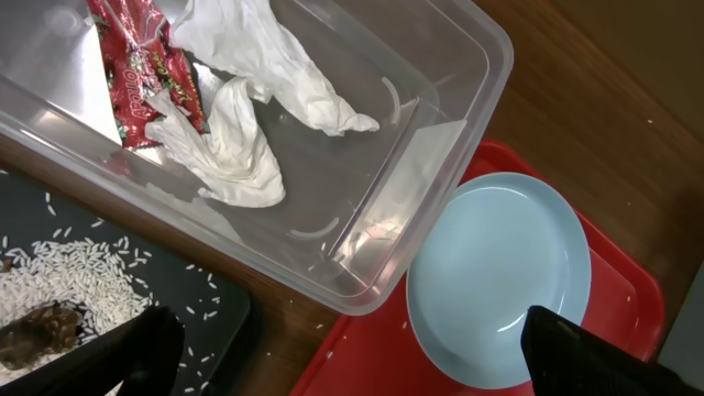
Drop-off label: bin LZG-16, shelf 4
[request] farther from camera: the spot at [578, 366] or the black tray seen at [226, 320]?
[reply] the black tray seen at [226, 320]
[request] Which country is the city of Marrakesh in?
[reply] Morocco
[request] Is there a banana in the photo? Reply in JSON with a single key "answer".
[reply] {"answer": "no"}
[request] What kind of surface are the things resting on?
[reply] They are resting on a brown wooden surface.
[request] Say whether the spot at [532, 106] sits closer to the lens than the spot at [465, 87] does.
[reply] no
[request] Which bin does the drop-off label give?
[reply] The drop-off label gives bin LZG-16.
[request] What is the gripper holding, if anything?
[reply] Nothing that can be seen
